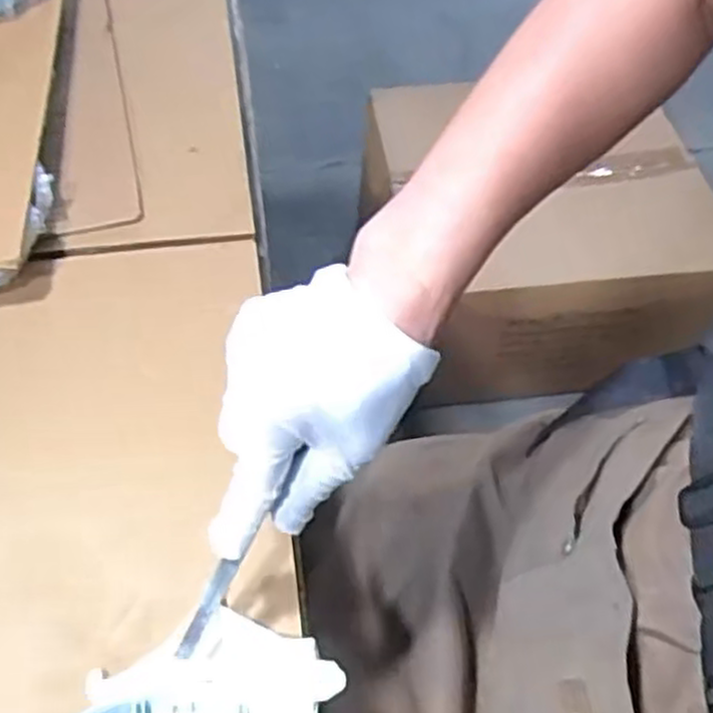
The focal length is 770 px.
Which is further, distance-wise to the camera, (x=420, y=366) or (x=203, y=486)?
(x=203, y=486)

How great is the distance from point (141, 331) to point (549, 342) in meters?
0.836

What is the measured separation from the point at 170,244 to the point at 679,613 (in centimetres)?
39.2

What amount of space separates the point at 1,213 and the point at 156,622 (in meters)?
0.446

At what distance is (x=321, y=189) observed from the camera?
1.755m

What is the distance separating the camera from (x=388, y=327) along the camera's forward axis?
0.322 m

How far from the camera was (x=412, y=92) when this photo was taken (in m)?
1.263

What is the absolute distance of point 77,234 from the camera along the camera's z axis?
0.544 metres

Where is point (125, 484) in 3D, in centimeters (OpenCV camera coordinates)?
(-13.5, 7.5, 44.8)

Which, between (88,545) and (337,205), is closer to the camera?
(88,545)

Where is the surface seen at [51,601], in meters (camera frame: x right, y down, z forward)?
(-0.165, 0.132, 0.414)

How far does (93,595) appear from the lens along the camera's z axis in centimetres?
41.4

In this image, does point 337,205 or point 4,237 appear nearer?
point 4,237

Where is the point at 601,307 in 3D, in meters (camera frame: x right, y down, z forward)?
(0.359, -0.073, 1.153)

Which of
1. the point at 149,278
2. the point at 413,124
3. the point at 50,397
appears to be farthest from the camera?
the point at 413,124

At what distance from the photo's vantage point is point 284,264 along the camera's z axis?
1.531 metres

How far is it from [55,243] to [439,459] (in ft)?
1.055

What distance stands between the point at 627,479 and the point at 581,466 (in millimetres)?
79

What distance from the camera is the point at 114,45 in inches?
27.48

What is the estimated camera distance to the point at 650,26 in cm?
33.3

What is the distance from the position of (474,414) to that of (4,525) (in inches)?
40.06

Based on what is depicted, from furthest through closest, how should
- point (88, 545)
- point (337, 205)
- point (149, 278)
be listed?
point (337, 205) > point (149, 278) > point (88, 545)

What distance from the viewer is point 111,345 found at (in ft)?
1.642
